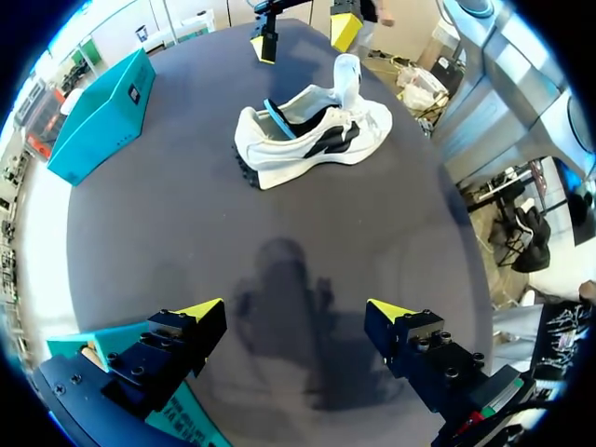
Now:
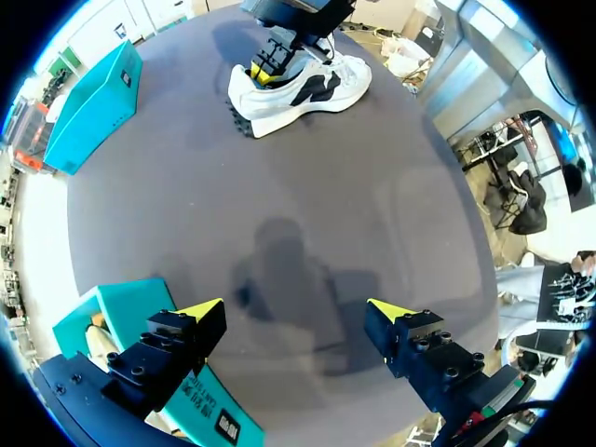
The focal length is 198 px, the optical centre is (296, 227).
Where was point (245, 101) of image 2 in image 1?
[252, 152]
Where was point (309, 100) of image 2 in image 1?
[323, 152]
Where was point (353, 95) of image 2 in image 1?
[371, 146]
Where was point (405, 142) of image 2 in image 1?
[419, 199]
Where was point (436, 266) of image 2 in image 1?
hidden
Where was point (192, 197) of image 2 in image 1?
[191, 245]
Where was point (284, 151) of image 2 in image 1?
[291, 207]
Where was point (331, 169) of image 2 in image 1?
[339, 231]
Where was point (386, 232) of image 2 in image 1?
[386, 299]
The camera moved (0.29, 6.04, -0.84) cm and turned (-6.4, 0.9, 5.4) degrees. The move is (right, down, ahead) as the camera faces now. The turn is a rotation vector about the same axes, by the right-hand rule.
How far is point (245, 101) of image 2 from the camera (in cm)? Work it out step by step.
Match in image 1: (252, 152)
Lens distortion: too large to triangulate
Depth by eye ~ 22.8 cm
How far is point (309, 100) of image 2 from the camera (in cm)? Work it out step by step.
Match in image 1: (323, 152)
Lens distortion: too large to triangulate
Depth by eye ~ 27.2 cm
